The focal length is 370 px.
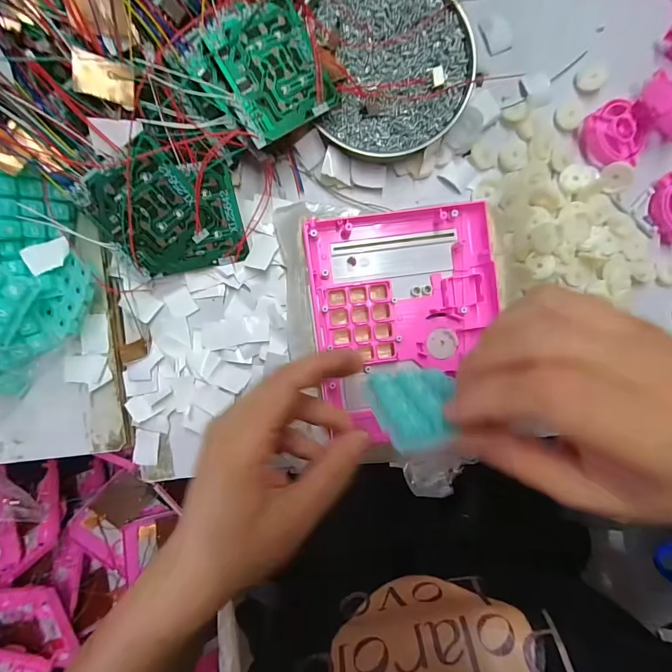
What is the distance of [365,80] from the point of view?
288 millimetres

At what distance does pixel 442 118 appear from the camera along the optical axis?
0.29 metres

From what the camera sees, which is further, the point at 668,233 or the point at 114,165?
the point at 668,233

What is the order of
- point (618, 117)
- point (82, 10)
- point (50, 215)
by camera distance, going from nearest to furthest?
1. point (82, 10)
2. point (50, 215)
3. point (618, 117)

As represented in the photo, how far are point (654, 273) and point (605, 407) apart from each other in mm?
270

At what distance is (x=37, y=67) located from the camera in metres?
0.21

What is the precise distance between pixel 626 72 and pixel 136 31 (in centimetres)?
37.2

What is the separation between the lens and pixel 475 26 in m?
0.30

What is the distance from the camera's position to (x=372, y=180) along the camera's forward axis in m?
0.30

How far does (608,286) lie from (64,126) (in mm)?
406

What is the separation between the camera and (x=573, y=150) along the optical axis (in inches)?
11.97

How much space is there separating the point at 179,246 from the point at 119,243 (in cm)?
3.9

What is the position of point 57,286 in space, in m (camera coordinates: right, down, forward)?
(-0.198, -0.035, 0.267)

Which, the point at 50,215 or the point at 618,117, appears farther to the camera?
the point at 618,117

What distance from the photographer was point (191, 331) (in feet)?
0.98

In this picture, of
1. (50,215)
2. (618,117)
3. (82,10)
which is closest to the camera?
(82,10)

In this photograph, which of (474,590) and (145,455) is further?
(145,455)

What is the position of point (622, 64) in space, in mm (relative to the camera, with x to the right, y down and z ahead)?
(238, -226, 305)

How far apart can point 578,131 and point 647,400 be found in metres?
0.29

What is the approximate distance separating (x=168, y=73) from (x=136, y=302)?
6.31 inches

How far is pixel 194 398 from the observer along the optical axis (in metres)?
0.30

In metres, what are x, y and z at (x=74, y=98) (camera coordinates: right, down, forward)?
(-0.154, -0.140, 0.224)

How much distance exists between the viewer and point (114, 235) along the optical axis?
0.26 meters
